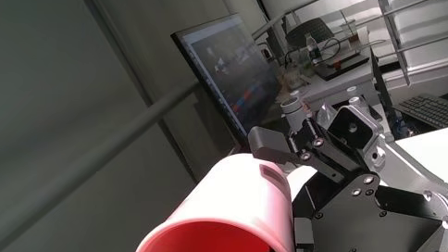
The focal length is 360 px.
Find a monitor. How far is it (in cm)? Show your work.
Position in the image: (228, 62)
Edge pixels: (204, 24), (263, 118)
Size in the image = sqrt((263 - 204)**2 + (118 - 24)**2) = 111 px
Real size ~ 35.9 cm
Distance from the camera = focal length * real size / size in the image = 360 * 35.9 / 111 = 116.4 cm
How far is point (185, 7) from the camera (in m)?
1.977
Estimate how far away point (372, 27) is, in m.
3.037
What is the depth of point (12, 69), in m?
0.910
